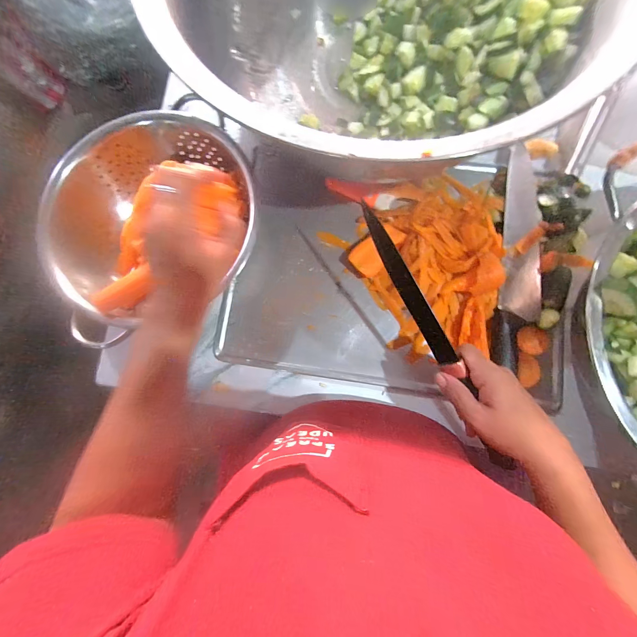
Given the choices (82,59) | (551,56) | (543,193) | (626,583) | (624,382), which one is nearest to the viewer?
(626,583)

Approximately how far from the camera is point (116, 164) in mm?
416

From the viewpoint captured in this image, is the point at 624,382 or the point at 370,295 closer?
the point at 624,382

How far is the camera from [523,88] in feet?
1.186

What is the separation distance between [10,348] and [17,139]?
88.1 cm

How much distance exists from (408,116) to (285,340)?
34.9 cm

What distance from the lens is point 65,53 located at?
1.164 metres

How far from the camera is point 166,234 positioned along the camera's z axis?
235mm

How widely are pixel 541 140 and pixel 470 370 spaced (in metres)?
0.376

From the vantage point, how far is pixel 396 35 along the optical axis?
435mm

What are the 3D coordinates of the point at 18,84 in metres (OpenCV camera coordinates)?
(-1.175, -0.917, 1.182)

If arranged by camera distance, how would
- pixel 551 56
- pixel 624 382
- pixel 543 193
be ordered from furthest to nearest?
pixel 543 193, pixel 551 56, pixel 624 382

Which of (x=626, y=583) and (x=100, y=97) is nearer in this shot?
(x=626, y=583)

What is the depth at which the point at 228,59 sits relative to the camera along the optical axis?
1.461 ft

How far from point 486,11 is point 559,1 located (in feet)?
0.243

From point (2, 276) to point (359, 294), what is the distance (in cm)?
166.2

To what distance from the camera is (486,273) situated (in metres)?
0.358

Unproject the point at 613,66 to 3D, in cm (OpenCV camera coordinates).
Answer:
(26.8, -22.9, 27.4)

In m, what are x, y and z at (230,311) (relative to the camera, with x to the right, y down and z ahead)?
(-0.125, -0.010, 0.429)

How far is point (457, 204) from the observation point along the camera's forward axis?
0.417m

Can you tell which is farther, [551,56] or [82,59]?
[82,59]

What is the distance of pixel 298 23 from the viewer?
481mm

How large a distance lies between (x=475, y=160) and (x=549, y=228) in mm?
139
